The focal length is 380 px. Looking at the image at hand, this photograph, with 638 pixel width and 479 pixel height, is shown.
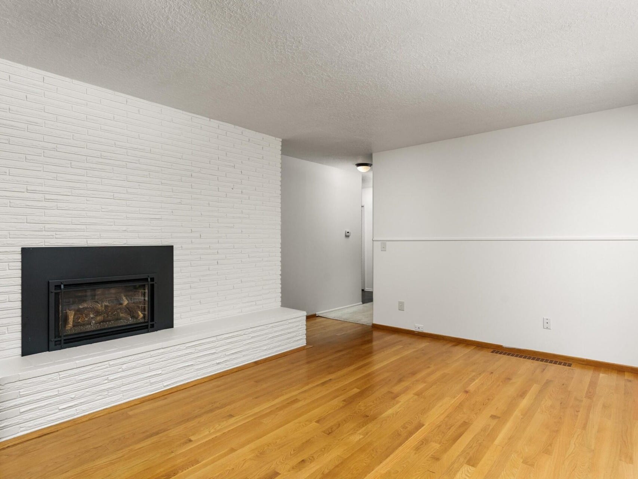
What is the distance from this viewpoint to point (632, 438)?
2.36 m

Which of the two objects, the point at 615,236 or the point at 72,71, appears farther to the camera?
the point at 615,236

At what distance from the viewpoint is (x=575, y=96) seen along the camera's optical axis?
3348 mm

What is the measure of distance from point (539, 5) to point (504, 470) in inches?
99.3

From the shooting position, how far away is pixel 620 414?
270 cm

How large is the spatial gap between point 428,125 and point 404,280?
2.05 meters

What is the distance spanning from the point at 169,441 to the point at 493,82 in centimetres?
351

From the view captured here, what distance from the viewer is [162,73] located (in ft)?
9.52

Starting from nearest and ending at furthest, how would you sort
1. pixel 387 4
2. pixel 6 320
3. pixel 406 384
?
pixel 387 4
pixel 6 320
pixel 406 384

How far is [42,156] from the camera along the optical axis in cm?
286

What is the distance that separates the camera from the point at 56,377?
2.54m

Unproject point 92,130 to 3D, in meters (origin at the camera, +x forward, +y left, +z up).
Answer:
(3.12, 1.86, 0.89)

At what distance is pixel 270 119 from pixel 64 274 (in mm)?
2359

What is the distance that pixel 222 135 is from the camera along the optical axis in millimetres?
4090

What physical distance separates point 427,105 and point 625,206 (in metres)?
2.11

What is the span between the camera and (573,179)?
387 cm

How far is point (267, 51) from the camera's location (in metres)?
2.56

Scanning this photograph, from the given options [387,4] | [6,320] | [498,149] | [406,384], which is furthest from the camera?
[498,149]

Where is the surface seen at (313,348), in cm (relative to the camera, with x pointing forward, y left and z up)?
(437, 6, -125)

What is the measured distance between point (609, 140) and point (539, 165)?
2.06ft

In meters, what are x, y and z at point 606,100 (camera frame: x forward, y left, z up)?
(3.44, -2.60, 1.26)

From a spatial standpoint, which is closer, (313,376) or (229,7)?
(229,7)

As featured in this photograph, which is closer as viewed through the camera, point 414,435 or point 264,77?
point 414,435
